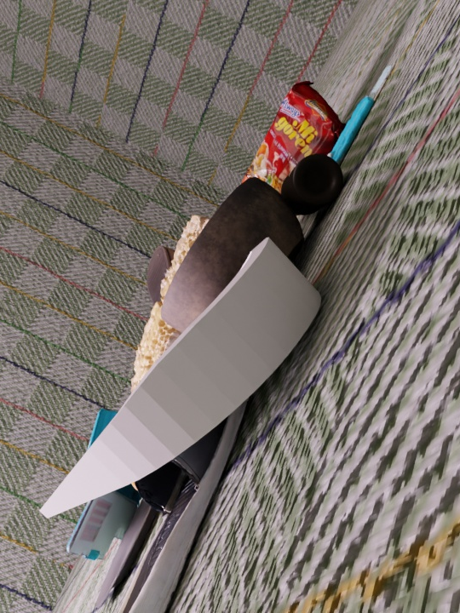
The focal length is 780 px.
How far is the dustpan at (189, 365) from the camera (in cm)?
57.3
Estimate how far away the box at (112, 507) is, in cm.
104.5
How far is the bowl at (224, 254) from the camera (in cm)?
73.5
